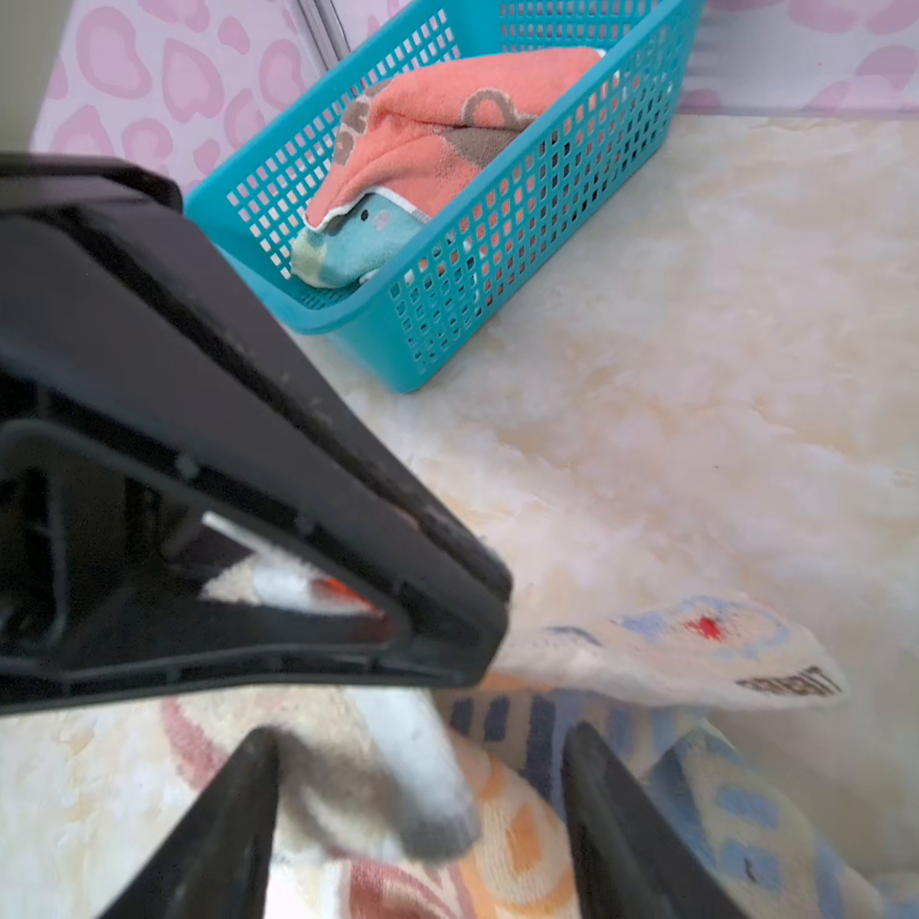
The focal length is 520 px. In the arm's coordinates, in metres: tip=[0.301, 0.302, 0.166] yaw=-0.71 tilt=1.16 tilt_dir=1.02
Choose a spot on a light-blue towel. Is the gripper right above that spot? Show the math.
Light-blue towel: pixel (367, 234)
Spot straight below the gripper: (409, 753)
Error right in the image ≈ -0.069 m
Error up in the image ≈ 0.366 m
Image right, in the arm's axes = (cos(yaw), sin(yaw)) = (cos(-0.71), sin(-0.71)) = (0.758, -0.652)
Image up, in the arm's axes = (-sin(yaw), cos(yaw)) = (0.652, 0.758)
Move = error right × image right + error up × image up = -0.069 × (0.758, -0.652) + 0.366 × (0.652, 0.758) = (0.186, 0.322) m
Goal = tip + move = (0.301, 0.302) + (0.186, 0.322) = (0.487, 0.624) m
Length of the move = √(0.186² + 0.322²) = 0.372 m
Lined up (within 0.02 m)? 0.372 ≥ 0.02, so no
